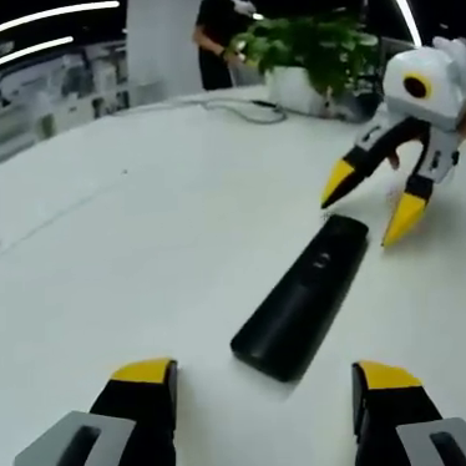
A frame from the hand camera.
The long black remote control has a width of 4.1 centimeters.
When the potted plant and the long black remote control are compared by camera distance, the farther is the potted plant.
